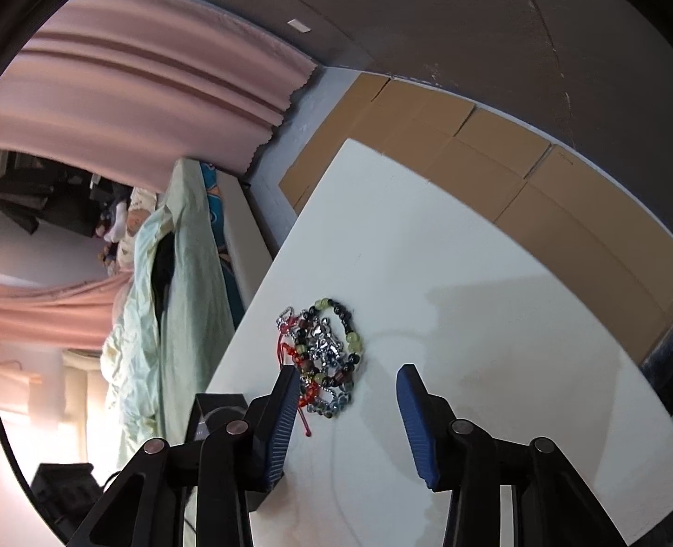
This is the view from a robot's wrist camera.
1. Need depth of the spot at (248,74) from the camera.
115.0 cm.
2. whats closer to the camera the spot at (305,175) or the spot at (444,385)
The spot at (444,385).
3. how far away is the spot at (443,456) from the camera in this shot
6.3 cm.
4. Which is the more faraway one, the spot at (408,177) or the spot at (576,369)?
The spot at (408,177).
